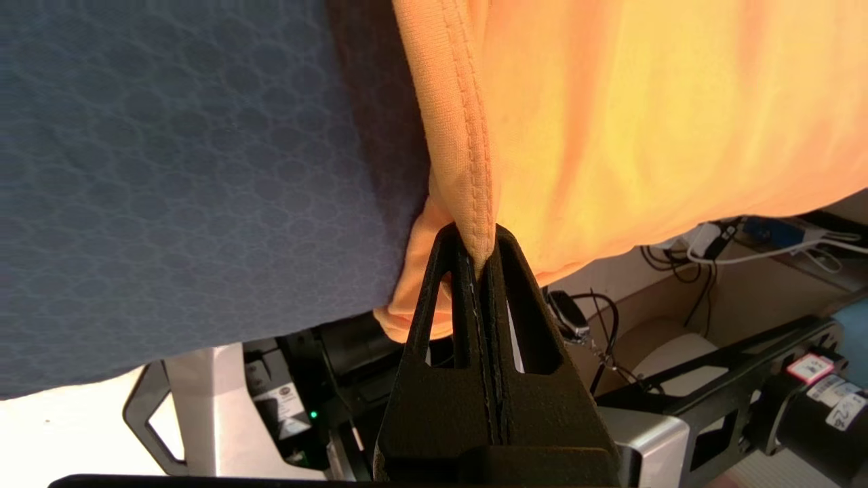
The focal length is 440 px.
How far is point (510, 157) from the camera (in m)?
0.13
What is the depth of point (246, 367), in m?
0.53
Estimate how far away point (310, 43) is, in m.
0.09
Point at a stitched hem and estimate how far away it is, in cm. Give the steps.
Pixel: (468, 135)
Edge pixels: (426, 140), (488, 129)
Size in pixels = sqrt((488 - 426)^2 + (140 - 129)^2) = 63 px
Real size ≈ 1.4 cm
Distance = focal length * real size / size in pixels = 440 * 1.4 / 63 = 9.8 cm
